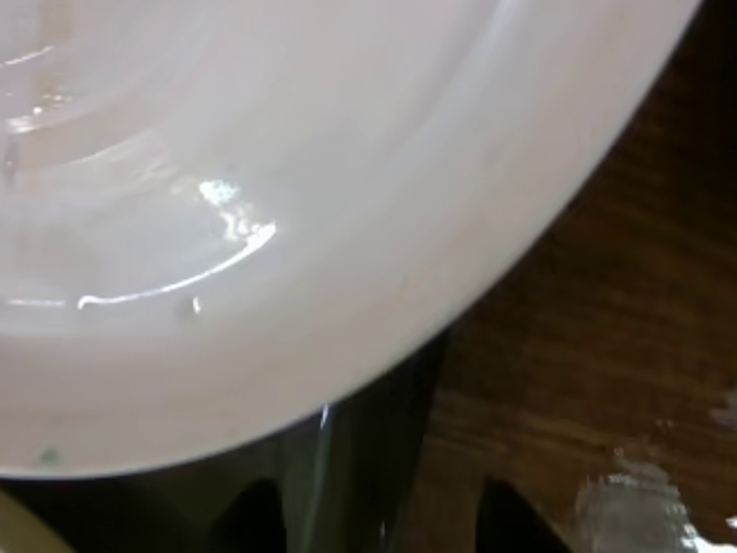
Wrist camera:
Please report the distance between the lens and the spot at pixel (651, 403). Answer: ~11.0 cm
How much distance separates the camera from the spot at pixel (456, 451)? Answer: ~11.7 cm
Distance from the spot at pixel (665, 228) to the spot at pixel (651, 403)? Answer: ~2.7 cm
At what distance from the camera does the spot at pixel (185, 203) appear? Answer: ~10.1 cm
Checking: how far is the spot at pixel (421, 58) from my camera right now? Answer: ~9.0 cm
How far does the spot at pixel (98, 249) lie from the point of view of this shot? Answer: ~10.6 cm
